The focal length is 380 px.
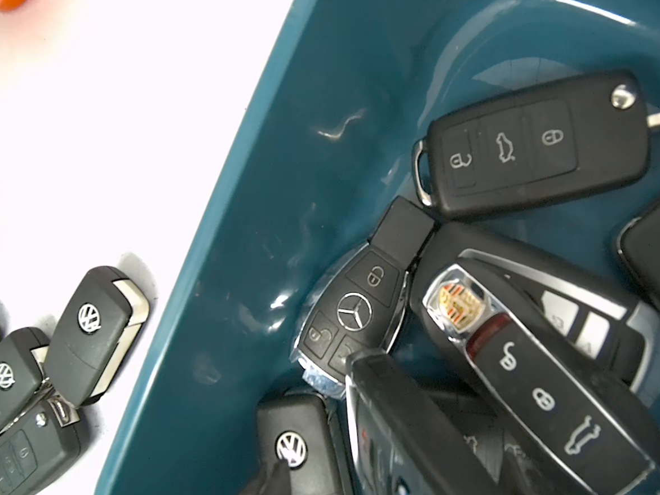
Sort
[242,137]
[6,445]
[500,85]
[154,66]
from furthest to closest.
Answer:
1. [6,445]
2. [154,66]
3. [500,85]
4. [242,137]

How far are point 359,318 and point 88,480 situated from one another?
187 millimetres

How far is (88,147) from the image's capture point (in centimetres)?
21.6

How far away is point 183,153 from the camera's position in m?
0.190

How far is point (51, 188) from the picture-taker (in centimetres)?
22.8

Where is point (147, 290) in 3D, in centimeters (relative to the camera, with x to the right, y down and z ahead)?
(-8.6, 2.0, 20.1)

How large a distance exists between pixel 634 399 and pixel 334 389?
0.315 ft

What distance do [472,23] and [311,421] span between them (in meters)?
0.146

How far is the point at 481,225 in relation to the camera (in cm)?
12.8

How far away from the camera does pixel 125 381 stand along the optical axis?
0.207 metres

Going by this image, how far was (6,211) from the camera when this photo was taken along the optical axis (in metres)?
0.244

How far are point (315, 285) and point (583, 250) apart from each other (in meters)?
0.096

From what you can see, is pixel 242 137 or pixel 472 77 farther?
pixel 472 77

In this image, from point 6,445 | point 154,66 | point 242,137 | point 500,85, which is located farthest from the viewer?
point 6,445

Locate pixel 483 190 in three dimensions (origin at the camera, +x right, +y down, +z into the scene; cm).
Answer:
(4.9, -1.7, 11.4)

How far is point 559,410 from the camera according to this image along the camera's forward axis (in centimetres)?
8.9

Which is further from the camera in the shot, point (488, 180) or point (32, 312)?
point (32, 312)

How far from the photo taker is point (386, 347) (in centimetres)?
13.4

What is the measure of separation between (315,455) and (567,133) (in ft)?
0.442

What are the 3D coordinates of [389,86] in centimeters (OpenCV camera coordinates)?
(2.0, -4.9, 12.5)

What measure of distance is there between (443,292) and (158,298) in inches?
5.76

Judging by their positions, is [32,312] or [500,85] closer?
[500,85]

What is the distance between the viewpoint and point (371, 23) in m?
0.103
